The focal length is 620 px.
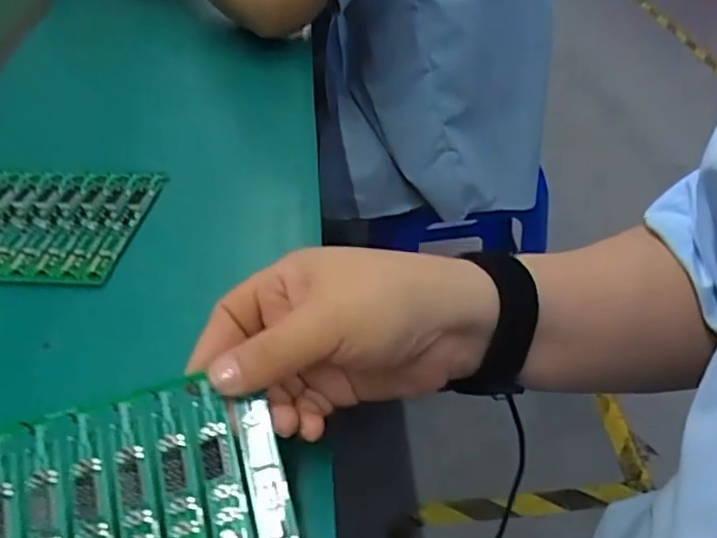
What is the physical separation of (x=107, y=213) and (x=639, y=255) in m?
0.34

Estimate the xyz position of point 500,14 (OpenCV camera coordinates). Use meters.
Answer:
(0.174, -0.303, 0.771)

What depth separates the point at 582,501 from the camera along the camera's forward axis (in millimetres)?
1026

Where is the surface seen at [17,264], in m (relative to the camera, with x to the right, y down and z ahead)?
(-0.209, -0.001, 0.399)

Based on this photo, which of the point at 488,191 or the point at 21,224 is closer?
the point at 21,224

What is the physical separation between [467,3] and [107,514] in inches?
26.02

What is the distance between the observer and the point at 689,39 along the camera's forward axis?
2495 millimetres

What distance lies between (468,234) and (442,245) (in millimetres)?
67

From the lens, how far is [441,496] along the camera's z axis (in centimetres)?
104.5

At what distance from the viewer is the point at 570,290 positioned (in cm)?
29.6

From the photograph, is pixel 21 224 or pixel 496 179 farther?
pixel 496 179

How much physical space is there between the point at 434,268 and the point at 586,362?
95mm

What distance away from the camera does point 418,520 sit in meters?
1.04

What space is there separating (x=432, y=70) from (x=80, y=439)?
2.143 ft

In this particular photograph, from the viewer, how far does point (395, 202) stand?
3.125 feet

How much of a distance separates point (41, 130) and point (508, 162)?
1.924 feet

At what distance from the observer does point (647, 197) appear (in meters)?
2.50

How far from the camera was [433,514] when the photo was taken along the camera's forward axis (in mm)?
1036

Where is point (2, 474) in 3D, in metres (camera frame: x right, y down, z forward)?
(-0.139, 0.081, 0.248)

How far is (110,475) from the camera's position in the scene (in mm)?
244
